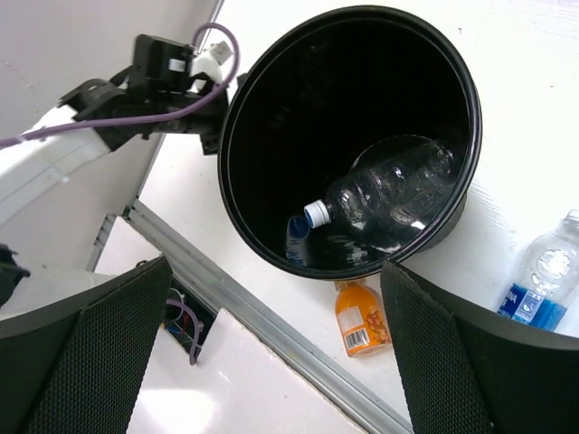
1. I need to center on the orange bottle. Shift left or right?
right
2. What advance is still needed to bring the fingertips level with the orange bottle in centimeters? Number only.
11.2
